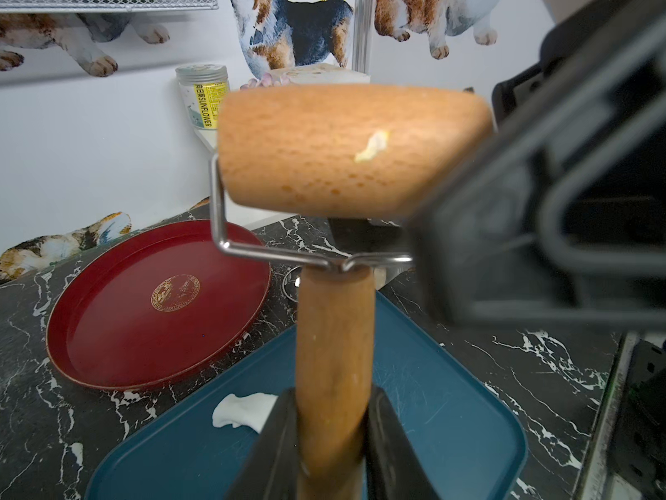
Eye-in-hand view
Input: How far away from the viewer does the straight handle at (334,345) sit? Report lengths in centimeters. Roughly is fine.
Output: Approx. 8 centimeters.
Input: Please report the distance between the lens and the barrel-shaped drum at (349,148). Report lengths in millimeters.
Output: Approx. 62 millimeters.
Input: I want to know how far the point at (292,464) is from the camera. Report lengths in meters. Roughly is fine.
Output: Approx. 0.07 meters.
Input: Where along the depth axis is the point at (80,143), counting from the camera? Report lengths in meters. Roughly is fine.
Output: Approx. 0.46 meters.
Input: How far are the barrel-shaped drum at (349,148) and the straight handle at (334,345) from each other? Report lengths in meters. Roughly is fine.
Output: Approx. 0.05 meters.
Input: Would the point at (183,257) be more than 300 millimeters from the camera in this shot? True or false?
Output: True.
